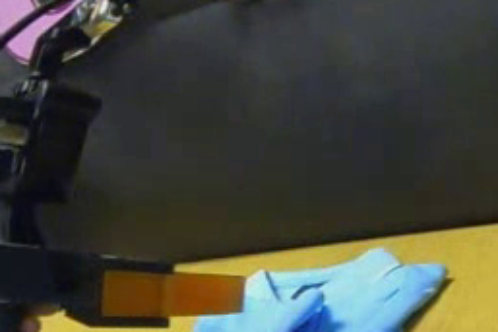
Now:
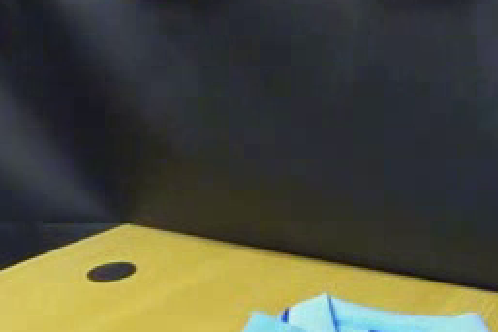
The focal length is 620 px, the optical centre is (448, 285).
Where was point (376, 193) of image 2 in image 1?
[284, 179]
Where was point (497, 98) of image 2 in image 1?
[350, 75]
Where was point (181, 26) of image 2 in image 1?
[89, 88]
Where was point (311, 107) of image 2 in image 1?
[210, 125]
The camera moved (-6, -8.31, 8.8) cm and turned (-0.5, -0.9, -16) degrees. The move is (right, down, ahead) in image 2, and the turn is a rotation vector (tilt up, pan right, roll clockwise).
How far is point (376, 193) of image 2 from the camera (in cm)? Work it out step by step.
Match in image 1: (284, 179)
Lens distortion: too large to triangulate
Depth ≈ 57.7 cm
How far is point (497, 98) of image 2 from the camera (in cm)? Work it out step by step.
Match in image 1: (350, 75)
Lens distortion: too large to triangulate
Depth ≈ 50.1 cm
